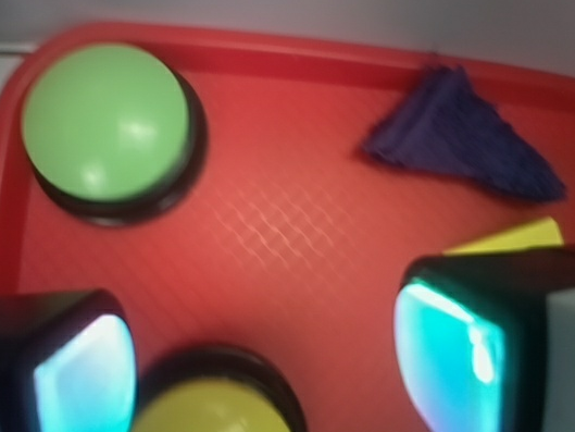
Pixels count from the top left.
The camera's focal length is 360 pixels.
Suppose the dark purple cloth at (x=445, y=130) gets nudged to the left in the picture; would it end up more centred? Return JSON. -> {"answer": "yes"}
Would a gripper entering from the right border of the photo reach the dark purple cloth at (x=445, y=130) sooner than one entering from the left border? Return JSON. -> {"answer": "yes"}
